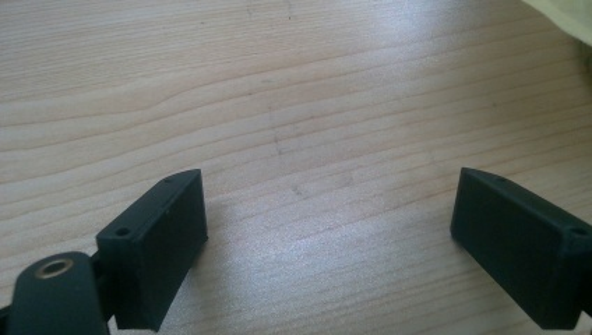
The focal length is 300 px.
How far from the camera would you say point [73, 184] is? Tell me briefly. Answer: I'd estimate 0.116 metres.
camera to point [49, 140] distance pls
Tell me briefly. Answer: Roughly 0.124 metres.
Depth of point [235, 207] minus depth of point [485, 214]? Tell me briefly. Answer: 0.031 metres behind.
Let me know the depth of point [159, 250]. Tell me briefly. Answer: Estimated at 0.066 metres.
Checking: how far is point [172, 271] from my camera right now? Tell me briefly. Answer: Close to 0.071 metres.
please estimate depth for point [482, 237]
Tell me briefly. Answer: I'd estimate 0.083 metres.
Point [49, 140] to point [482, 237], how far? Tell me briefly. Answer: Around 0.161 metres.
